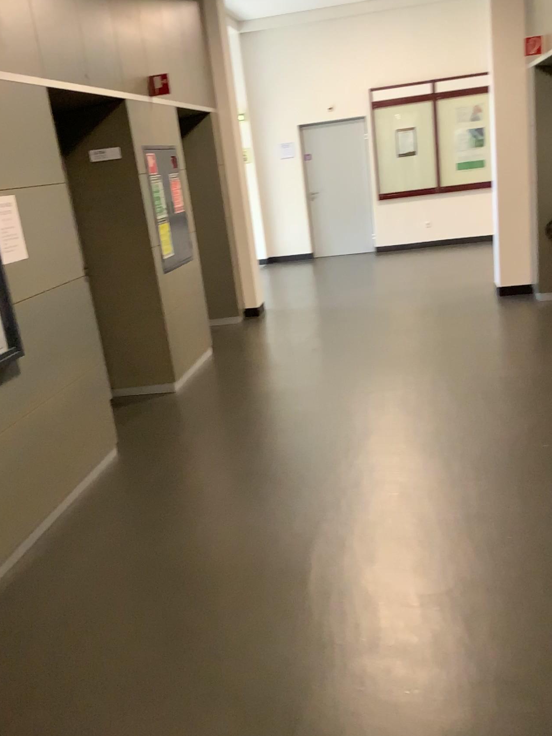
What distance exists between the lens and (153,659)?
2388 mm

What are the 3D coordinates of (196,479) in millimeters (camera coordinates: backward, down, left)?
(-3719, 595, 424)

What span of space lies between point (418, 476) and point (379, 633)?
1.18 metres

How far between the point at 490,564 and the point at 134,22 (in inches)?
168

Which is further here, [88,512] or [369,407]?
[369,407]

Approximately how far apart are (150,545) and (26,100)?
2231 millimetres

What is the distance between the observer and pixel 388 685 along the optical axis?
7.02ft

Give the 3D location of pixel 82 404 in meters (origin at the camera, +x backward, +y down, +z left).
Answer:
(-3.86, 0.20, 1.07)

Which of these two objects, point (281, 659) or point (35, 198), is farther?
point (35, 198)

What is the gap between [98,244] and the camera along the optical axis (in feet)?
16.0

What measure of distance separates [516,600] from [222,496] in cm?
154

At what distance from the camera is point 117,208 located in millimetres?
4864

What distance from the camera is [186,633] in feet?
8.20

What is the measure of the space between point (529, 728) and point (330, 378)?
3207 mm

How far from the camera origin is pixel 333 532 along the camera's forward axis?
9.99 ft

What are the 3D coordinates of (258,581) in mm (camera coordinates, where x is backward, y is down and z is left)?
(-2761, 840, 69)

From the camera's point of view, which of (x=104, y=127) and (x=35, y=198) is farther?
(x=104, y=127)

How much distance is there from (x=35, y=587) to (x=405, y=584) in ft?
4.93

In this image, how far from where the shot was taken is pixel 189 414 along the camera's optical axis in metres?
4.64

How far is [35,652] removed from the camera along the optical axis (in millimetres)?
2504

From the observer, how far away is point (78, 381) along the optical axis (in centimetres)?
384

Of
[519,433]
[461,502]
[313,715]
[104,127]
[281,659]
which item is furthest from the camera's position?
[104,127]

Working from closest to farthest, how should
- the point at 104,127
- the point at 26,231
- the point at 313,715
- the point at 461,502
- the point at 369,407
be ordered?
the point at 313,715, the point at 461,502, the point at 26,231, the point at 369,407, the point at 104,127
